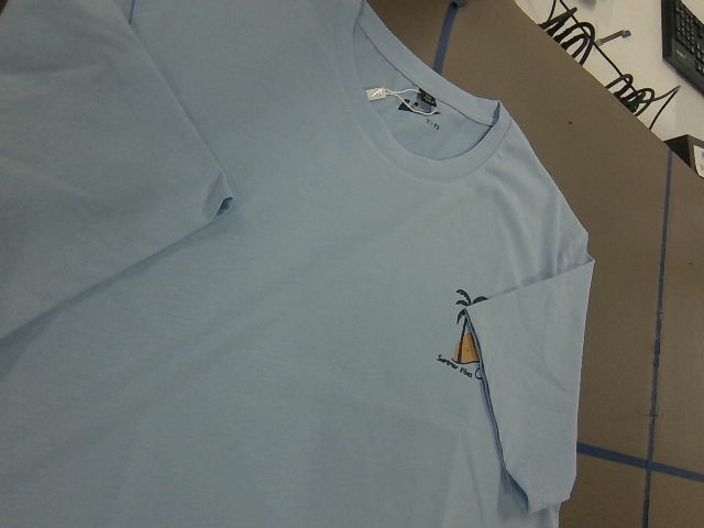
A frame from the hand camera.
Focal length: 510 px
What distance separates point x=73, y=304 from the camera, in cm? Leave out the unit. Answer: 25.9
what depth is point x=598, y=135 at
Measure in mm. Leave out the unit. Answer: 574
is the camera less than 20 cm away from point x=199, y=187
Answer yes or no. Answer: No.
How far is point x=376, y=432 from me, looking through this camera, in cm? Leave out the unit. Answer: 35.7
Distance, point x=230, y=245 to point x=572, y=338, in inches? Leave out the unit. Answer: 14.0
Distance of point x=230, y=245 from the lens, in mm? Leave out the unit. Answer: 311
